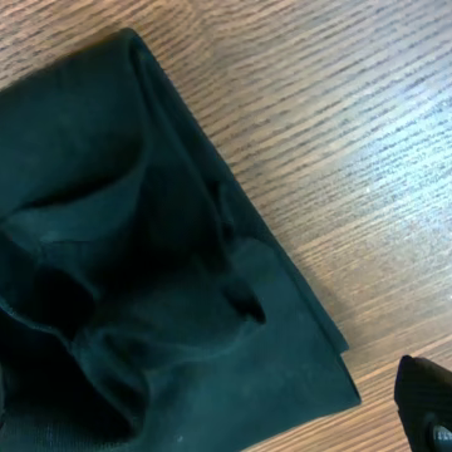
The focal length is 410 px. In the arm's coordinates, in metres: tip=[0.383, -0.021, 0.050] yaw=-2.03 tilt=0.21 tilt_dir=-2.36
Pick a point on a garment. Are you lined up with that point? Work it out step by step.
Garment: at (55, 245)
Going straight down, the gripper lands at: (179, 253)
Gap right in the image ≈ -0.039 m
Gap up in the image ≈ 0.007 m
Image right, in the arm's axes = (cos(yaw), sin(yaw)) = (cos(-2.03), sin(-2.03)) = (-0.443, -0.896)
Image up, in the arm's axes = (-sin(yaw), cos(yaw)) = (0.896, -0.443)
Move = gap right × image right + gap up × image up = -0.039 × (-0.443, -0.896) + 0.007 × (0.896, -0.443) = (0.024, 0.032) m
New position = tip + move = (0.383, -0.021) + (0.024, 0.032) = (0.407, 0.011) m
Distance to move = √(0.024² + 0.032²) = 0.040 m
Lined up (within 0.02 m)? 0.040 ≥ 0.02, so no
